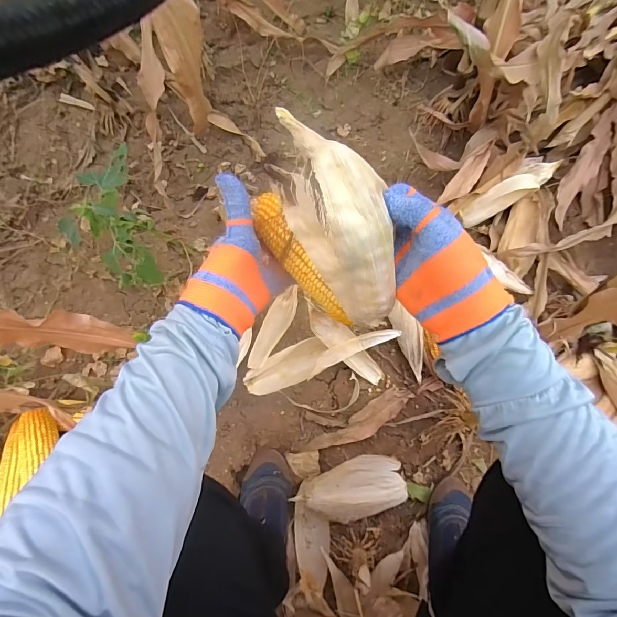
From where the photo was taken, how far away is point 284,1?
1016mm

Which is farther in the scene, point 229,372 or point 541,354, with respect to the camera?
point 229,372

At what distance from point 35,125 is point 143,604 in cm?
112.8

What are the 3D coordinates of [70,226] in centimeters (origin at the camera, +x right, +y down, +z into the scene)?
(-34.8, -12.0, 54.6)

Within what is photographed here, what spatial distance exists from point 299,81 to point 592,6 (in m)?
0.669

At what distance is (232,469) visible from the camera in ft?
2.255

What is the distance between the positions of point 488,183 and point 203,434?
74.1cm

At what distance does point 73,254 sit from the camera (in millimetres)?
829

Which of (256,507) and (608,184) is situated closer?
(256,507)

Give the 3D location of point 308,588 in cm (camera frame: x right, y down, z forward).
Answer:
(0.0, 44.0, 58.5)

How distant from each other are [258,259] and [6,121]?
1.044 metres

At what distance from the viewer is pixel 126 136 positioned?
0.953 meters

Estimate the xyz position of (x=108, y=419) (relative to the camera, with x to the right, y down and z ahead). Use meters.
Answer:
(-0.134, 0.074, 0.250)

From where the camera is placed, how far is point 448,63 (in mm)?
945

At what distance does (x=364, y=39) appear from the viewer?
906 millimetres

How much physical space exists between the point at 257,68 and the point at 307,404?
896 millimetres

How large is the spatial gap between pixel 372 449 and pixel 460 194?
0.530 meters

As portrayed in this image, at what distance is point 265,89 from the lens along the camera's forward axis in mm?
970

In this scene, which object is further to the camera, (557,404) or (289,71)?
(289,71)

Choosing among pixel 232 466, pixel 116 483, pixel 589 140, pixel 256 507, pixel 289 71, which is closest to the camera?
pixel 116 483

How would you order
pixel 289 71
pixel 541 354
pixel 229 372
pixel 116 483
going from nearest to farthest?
pixel 116 483 → pixel 541 354 → pixel 229 372 → pixel 289 71

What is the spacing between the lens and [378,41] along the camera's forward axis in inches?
39.40

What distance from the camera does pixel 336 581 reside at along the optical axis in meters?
0.588
